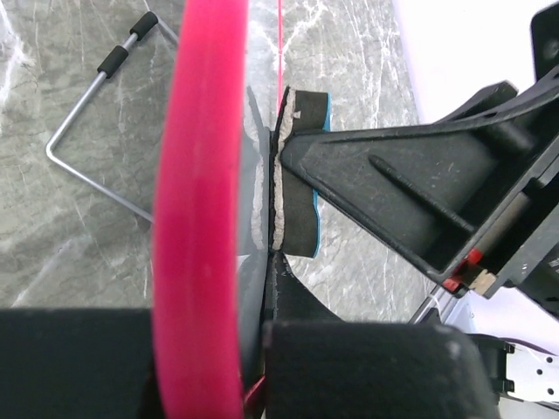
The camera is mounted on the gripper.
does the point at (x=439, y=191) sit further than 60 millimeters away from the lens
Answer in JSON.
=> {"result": true}
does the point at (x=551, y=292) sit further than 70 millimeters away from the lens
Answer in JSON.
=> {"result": true}
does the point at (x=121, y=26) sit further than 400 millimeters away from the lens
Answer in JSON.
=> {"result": false}
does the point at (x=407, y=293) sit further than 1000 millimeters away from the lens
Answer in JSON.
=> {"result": false}
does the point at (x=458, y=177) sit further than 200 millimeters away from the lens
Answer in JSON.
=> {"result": false}
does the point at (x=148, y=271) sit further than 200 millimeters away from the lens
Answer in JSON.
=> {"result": true}
